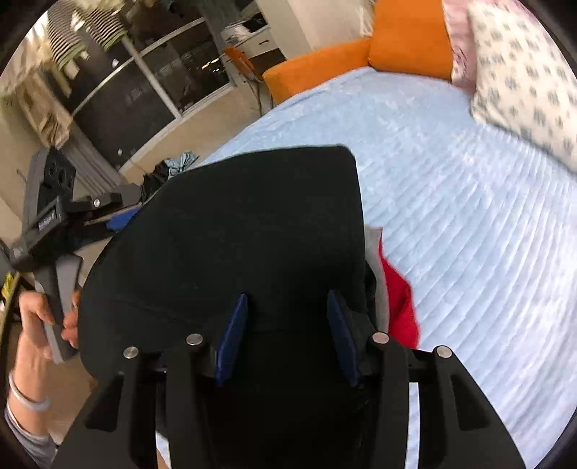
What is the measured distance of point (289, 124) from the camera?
50.1 cm

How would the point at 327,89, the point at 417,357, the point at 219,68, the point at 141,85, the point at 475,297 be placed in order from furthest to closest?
the point at 219,68
the point at 141,85
the point at 327,89
the point at 475,297
the point at 417,357

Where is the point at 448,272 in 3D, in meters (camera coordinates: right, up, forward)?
(0.179, -0.037, 0.201)

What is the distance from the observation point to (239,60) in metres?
1.15

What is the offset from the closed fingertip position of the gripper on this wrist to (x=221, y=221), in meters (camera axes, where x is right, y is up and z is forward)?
(-0.046, 0.048, 0.012)

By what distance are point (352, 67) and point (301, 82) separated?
233 millimetres

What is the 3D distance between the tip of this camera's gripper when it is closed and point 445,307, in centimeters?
17.4

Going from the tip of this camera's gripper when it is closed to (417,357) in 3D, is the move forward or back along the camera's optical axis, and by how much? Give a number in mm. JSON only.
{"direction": "back", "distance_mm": 62}

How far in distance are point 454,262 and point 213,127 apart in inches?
86.81

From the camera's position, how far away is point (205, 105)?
1710mm

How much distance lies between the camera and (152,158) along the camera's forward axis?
5.663 ft

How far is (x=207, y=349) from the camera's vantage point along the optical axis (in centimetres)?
6.9

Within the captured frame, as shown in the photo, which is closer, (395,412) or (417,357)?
(395,412)

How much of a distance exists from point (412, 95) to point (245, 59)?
1.27 m

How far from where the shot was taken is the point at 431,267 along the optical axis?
213 millimetres

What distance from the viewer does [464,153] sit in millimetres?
280

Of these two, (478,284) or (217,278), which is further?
(478,284)

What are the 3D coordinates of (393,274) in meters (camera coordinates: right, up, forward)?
(0.099, -0.033, 0.193)

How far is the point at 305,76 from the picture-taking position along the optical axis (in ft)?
1.79

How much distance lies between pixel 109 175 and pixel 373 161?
6.857 ft

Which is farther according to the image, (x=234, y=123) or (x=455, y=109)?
(x=234, y=123)

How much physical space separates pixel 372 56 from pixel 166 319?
0.92 meters

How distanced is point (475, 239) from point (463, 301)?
0.09 m

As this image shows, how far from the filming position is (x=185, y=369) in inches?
2.18

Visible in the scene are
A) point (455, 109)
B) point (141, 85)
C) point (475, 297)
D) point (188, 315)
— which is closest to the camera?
point (188, 315)

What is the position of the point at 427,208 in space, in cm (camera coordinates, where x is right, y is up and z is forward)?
(18.6, 4.1, 25.8)

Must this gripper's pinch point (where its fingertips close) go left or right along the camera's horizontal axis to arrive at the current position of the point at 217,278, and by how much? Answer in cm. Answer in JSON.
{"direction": "left", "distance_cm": 4.4}
